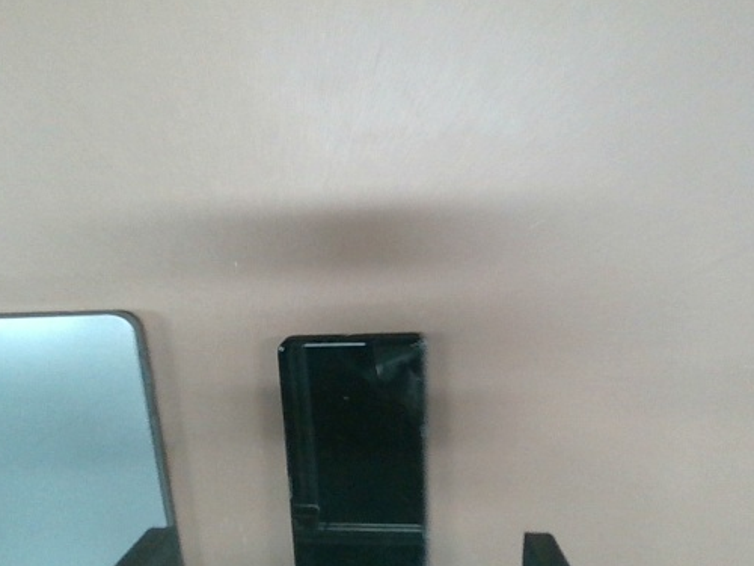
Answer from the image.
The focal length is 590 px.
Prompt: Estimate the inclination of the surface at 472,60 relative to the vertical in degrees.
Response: 90

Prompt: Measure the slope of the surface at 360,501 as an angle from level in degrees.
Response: 2

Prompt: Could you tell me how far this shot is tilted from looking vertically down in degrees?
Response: 11

